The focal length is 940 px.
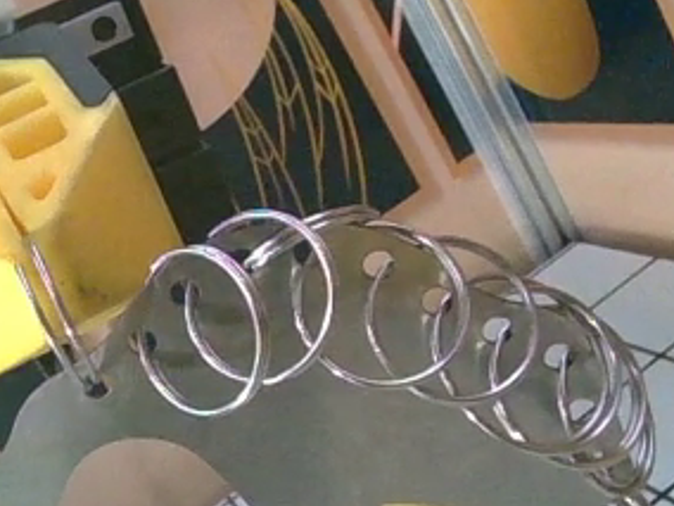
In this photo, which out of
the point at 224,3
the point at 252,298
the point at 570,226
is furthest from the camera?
the point at 570,226

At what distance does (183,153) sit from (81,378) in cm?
9.6

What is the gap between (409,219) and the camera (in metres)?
0.922

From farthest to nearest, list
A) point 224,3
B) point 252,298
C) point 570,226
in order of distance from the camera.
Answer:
point 570,226
point 224,3
point 252,298

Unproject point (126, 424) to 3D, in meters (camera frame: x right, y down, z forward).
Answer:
(-0.029, 0.024, 0.130)

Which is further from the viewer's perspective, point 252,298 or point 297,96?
point 297,96

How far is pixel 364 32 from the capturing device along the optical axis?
0.877 m

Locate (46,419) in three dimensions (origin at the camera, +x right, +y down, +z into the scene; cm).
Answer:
(-4.1, 2.4, 13.0)

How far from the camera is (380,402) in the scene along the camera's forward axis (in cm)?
14.2

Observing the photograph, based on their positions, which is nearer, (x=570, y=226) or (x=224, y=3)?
(x=224, y=3)

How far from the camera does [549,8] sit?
0.787 meters

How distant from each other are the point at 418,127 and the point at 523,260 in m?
0.176

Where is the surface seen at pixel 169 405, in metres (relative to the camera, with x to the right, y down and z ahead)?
(-0.023, 0.021, 0.128)

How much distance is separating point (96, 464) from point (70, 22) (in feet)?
2.230

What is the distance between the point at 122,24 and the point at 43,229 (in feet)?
0.319

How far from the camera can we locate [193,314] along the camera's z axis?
125 mm

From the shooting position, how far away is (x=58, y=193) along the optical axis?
132 millimetres

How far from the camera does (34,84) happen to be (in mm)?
160

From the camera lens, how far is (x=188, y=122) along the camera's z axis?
0.215 metres

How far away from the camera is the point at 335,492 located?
0.447ft

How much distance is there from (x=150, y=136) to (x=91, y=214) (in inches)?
3.03

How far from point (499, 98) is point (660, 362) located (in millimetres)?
309

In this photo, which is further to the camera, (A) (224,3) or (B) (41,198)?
(A) (224,3)
